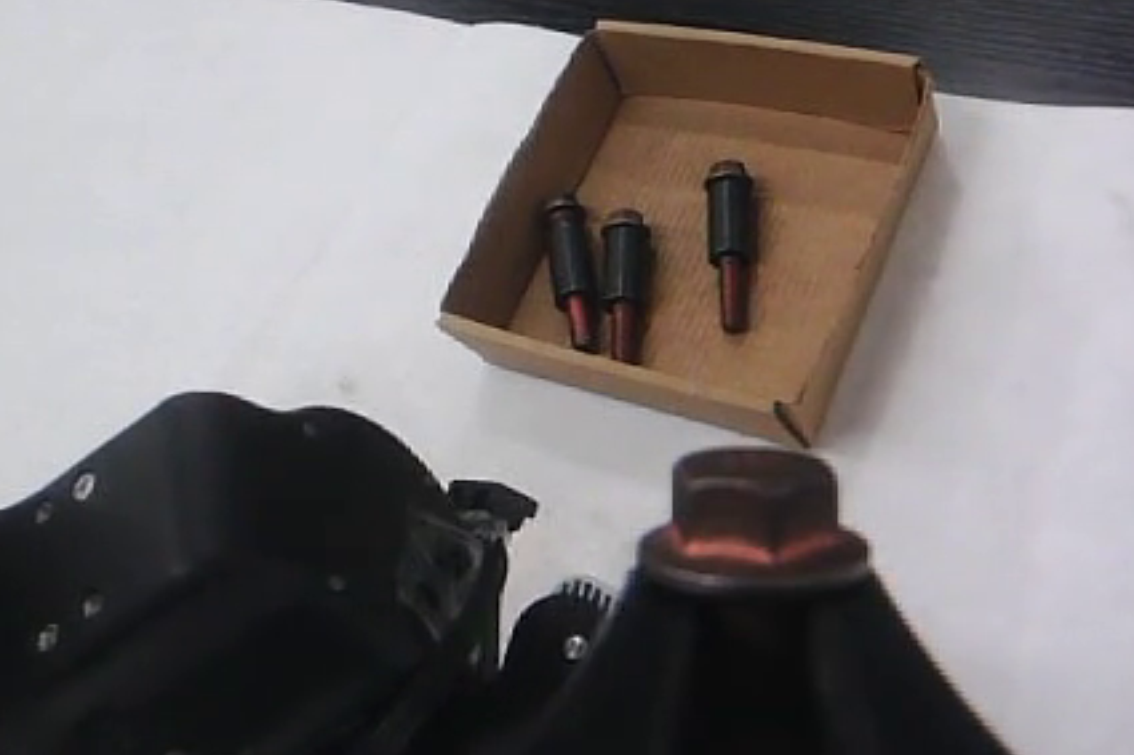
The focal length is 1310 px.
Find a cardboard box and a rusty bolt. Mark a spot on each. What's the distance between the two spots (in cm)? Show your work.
Cardboard box: at (833, 126), depth: about 55.2 cm
Rusty bolt: at (756, 526), depth: about 10.8 cm
Gap across the image: about 9.5 cm
Depth gap = 55.2 - 10.8 = 44.4 cm
Distance = sqrt(gap across the image^2 + depth gap^2) = sqrt(9.5^2 + 44.4^2) = 45.4 cm
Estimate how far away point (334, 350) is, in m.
0.57
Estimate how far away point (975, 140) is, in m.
0.53
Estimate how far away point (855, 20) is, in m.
0.59
